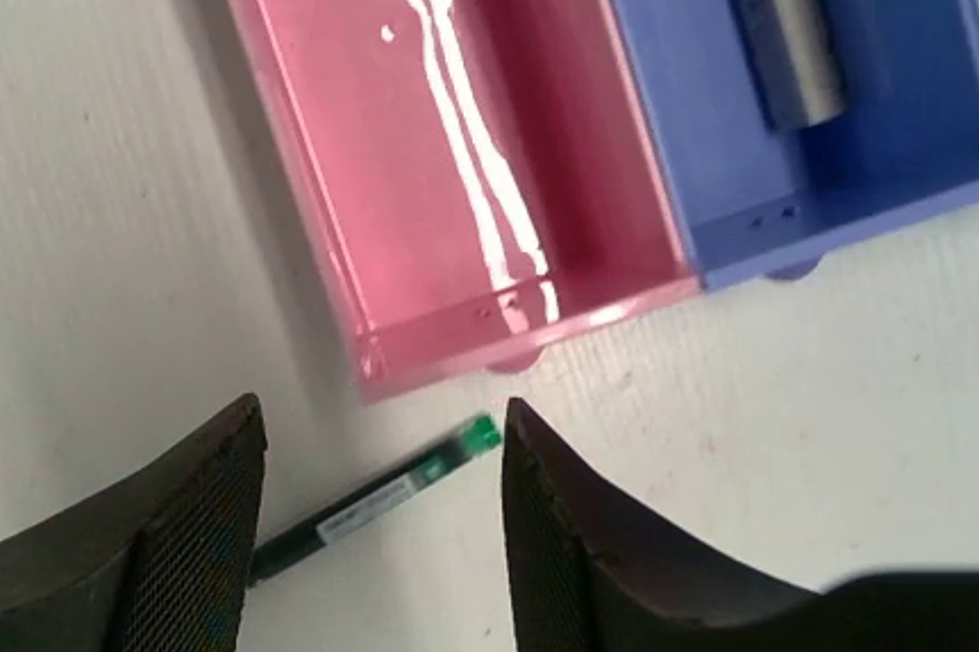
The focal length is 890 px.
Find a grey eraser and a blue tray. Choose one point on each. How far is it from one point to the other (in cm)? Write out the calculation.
Grey eraser: pixel (777, 14), depth ≈ 23.3 cm
Blue tray: pixel (668, 35), depth ≈ 24.9 cm
Difference across the image ≈ 2.4 cm
Depth difference = 24.9 - 23.3 = 1.6 cm
Straight-line distance = √(difference across the image² + depth difference²) = √(2.4² + 1.6²) = 2.9 cm
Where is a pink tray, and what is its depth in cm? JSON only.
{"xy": [373, 103], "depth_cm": 24.7}
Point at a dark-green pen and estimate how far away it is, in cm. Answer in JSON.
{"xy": [373, 496], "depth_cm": 25.2}
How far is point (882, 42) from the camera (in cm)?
21.4
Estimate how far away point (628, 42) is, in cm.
18.2
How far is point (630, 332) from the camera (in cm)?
26.0
